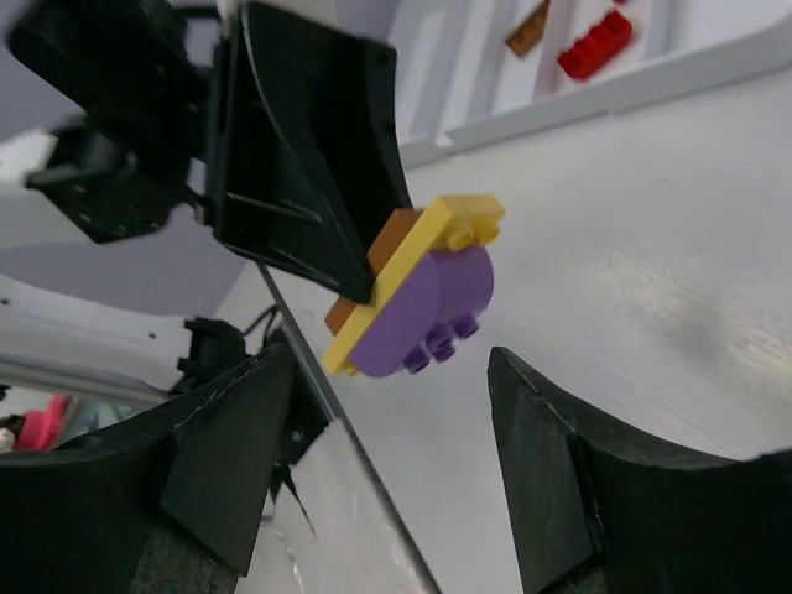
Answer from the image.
Measured from the camera, the purple brick at (x=433, y=309) is 16 cm away.
In real life, the purple brick at (x=433, y=309) is about 6 cm long.
